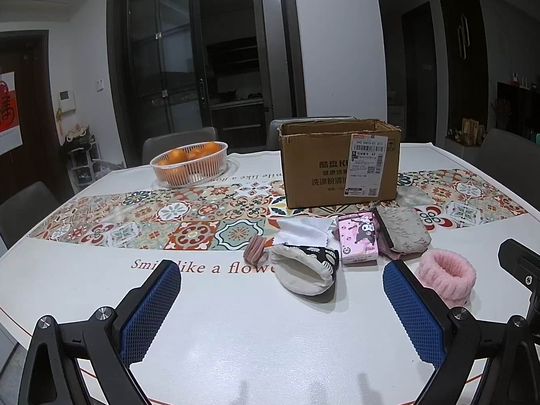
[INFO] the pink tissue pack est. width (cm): 5.1
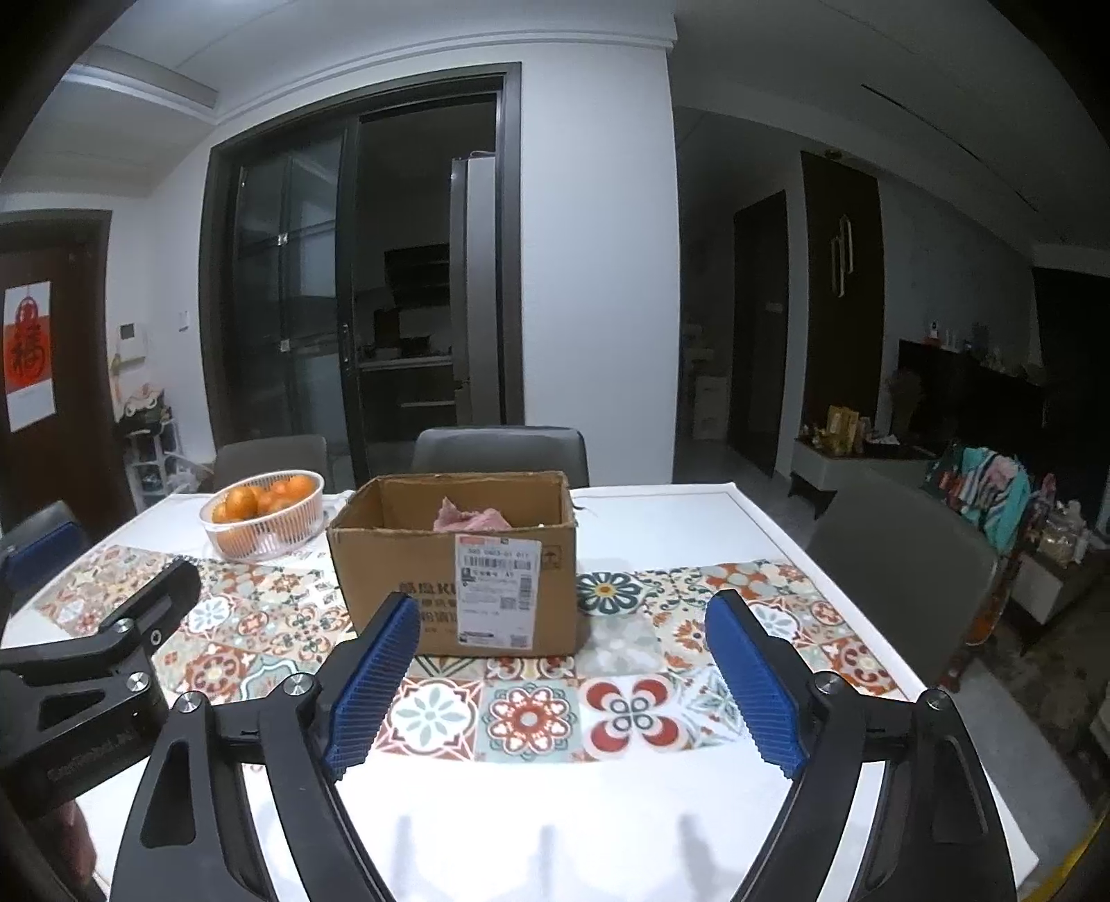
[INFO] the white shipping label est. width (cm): 7.2
